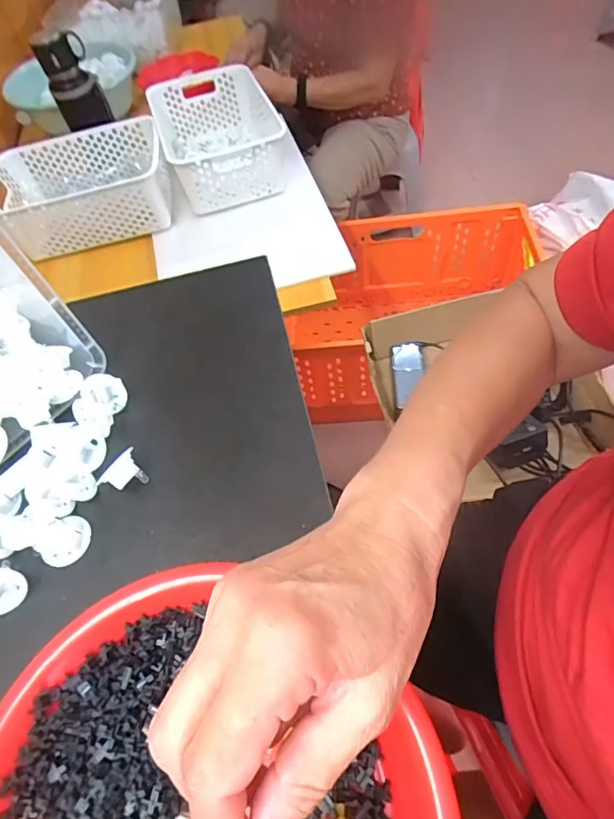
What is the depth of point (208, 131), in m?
0.876
